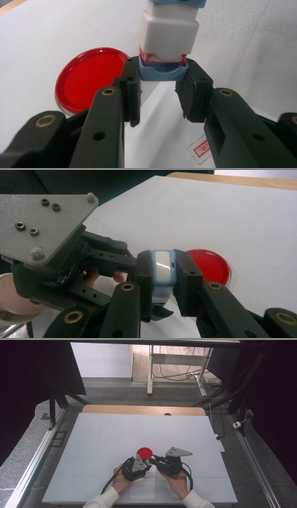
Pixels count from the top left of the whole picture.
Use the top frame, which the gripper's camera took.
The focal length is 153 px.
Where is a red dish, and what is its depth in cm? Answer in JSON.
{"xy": [87, 76], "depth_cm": 14.9}
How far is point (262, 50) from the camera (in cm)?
15.3
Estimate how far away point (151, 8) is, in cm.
7.4
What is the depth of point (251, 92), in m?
0.130
